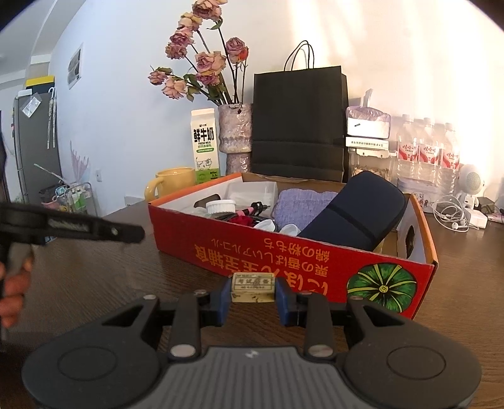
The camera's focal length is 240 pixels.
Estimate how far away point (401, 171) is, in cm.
49.6
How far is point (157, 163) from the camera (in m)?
1.029
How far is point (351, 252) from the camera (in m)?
0.165
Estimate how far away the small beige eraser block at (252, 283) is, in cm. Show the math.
Actual size ≈ 1.7 cm
Edge pixels: (252, 272), (252, 302)
Size in pixels = 302 − 272 = 30 px
Distance from the camera = focal length × actual size ÷ size in pixels = 240 × 1.7 ÷ 30 = 13.6 cm
